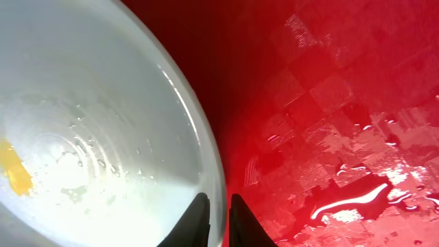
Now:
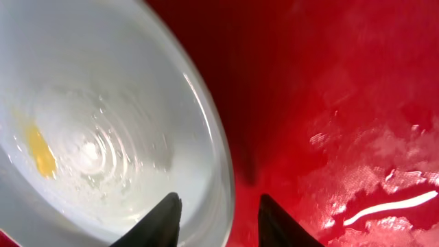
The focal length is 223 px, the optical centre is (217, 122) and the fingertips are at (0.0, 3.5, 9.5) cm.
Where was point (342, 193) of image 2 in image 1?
[300, 190]
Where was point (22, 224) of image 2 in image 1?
out of view
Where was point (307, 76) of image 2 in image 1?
[258, 80]
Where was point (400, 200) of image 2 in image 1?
[351, 193]
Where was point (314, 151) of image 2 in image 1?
[271, 151]
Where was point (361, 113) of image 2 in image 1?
[310, 114]
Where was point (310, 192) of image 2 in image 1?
[271, 191]
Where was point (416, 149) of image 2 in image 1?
[359, 146]
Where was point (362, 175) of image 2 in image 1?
[316, 172]
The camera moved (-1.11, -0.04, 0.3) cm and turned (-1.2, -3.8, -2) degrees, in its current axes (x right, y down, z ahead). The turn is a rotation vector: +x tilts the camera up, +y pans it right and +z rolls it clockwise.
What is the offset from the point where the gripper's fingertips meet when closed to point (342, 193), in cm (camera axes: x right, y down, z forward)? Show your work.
Match in image 1: (300, 190)
Lens distortion: small
With the camera's turn undone = (300, 190) rotated by (1.2, 3.8, 2) degrees = (314, 190)
Shift in x = 314 - 342 = -28 px
Pixels from centre = 314 - 217 = 97 px
Depth = (focal length · move right - pixels from centre · move ahead) / shift = (223 · (-1.11) - 97 · 0.3) / (-28) = (-247.53 - 29.1) / (-28) = -276.63 / (-28) = 9.9 cm
Right of the camera = (x - centre x) · depth / focal length = (342 - 217) · 9.9 / 223 = 5.5 cm
Down from the camera = (y - centre y) · depth / focal length = (193 - 122) · 9.9 / 223 = 3.2 cm
Offset = (right, down, depth) - fingertips = (5.5, 3.2, 9.9) - (0.0, 3.5, 9.5) = (5.5, -0.3, 0.4) cm
Is that point where the fingertips would close? no
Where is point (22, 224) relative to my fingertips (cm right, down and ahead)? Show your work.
Match in image 1: out of view, so can't triangulate
Depth ≈ 16.2 cm
Right of the camera ≈ -14.3 cm
Down from the camera ≈ 7.5 cm
Offset = (right, down, depth) - fingertips = (-14.3, 7.5, 16.2) - (0.0, 3.5, 9.5) = (-14.3, 4.0, 6.7) cm
Is that point where the fingertips would close? no
